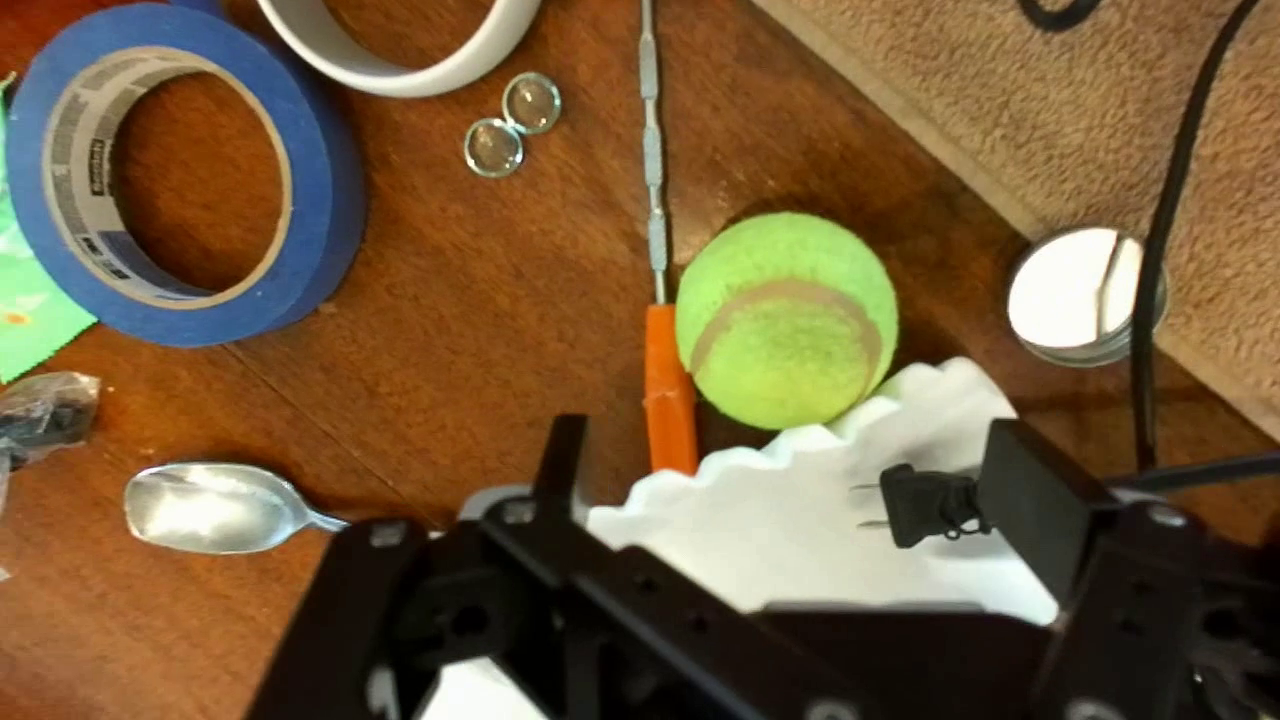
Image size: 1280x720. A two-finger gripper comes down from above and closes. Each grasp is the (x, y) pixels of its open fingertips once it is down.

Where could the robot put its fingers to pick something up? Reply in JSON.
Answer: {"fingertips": [[237, 431], [249, 566]]}

